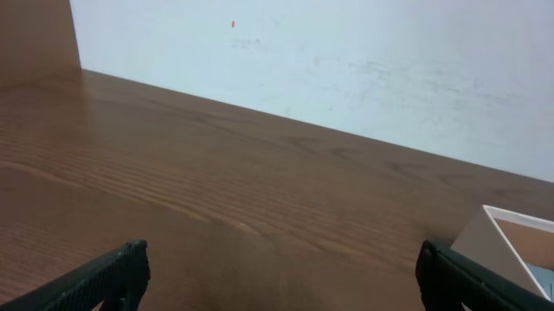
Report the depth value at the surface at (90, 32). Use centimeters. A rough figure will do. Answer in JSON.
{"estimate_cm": 60}
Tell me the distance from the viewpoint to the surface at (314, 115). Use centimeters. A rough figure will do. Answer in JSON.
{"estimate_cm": 61}
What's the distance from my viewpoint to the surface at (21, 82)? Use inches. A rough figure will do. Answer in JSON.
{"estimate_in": 21}
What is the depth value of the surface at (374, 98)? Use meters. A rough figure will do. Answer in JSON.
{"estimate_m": 0.57}
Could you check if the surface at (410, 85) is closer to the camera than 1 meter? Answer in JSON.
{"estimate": true}
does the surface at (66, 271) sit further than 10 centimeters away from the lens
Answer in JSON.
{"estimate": true}
